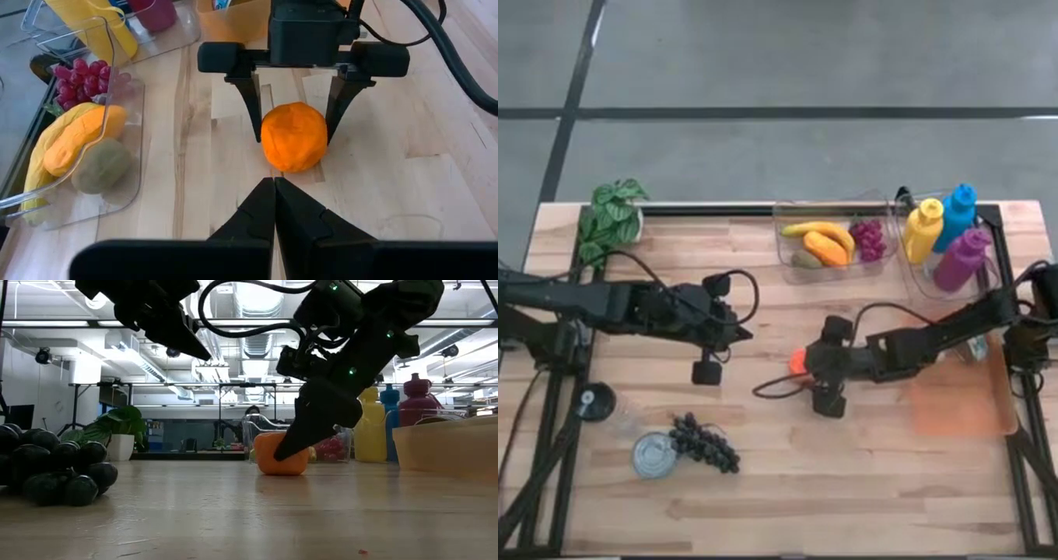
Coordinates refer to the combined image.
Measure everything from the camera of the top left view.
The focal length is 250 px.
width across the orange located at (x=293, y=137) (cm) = 6.6
